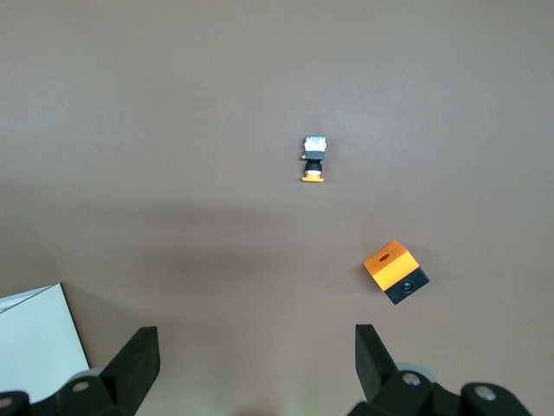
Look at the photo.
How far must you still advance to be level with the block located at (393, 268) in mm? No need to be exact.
371 mm
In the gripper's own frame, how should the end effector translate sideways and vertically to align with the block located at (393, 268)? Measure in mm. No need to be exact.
Right: 200 mm, down: 80 mm
